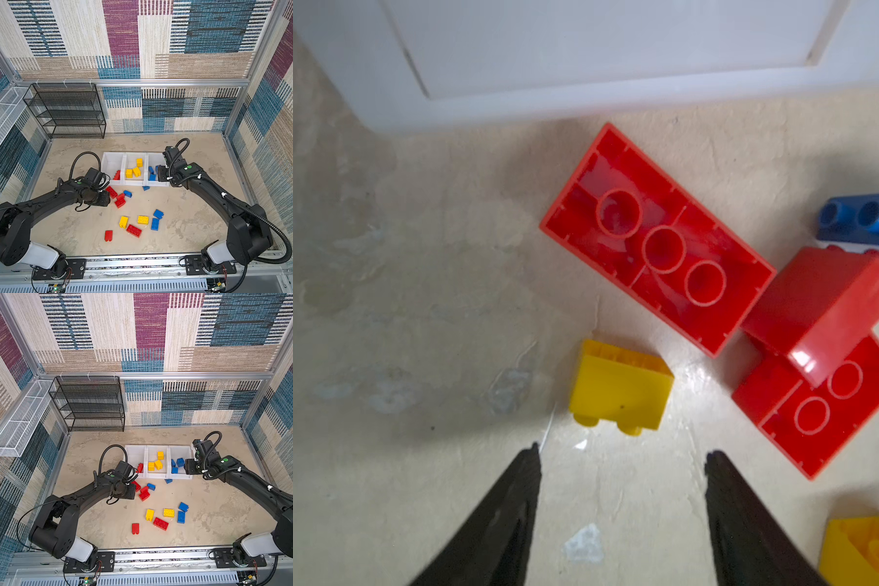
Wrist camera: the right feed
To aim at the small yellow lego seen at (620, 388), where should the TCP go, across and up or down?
1 mm left, 11 mm up
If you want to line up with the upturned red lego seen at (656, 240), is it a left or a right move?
right
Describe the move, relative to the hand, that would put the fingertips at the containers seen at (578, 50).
9 mm left, 98 mm up, 22 mm forward
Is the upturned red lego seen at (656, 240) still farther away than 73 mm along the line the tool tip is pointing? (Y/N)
N
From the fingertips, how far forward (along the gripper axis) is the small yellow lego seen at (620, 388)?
21 mm
